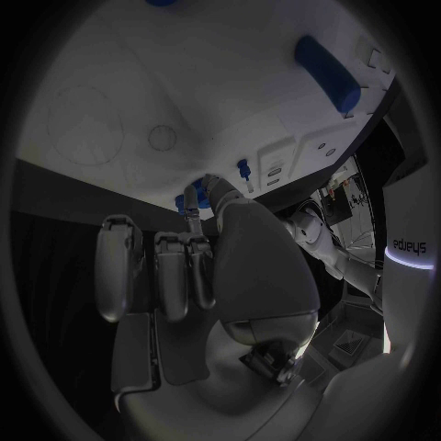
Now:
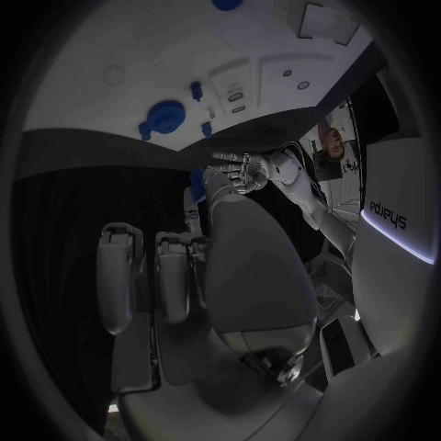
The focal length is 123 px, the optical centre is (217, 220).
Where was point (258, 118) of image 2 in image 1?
[285, 186]
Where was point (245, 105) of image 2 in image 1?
[280, 177]
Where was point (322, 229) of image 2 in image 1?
[347, 277]
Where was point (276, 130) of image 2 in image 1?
[296, 192]
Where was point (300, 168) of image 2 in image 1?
[322, 224]
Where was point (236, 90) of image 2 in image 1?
[277, 166]
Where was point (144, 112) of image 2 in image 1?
[185, 185]
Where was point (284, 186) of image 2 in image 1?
[308, 246]
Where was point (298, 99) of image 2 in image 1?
[322, 163]
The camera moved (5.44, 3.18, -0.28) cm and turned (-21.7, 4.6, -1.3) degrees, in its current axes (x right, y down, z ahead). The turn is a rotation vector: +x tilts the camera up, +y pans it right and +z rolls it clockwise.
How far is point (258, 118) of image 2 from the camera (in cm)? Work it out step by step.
Match in image 1: (285, 186)
Lens distortion: too large to triangulate
Estimated depth ≈ 26.0 cm
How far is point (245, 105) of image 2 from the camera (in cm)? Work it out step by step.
Match in image 1: (280, 177)
Lens distortion: too large to triangulate
Estimated depth ≈ 18.6 cm
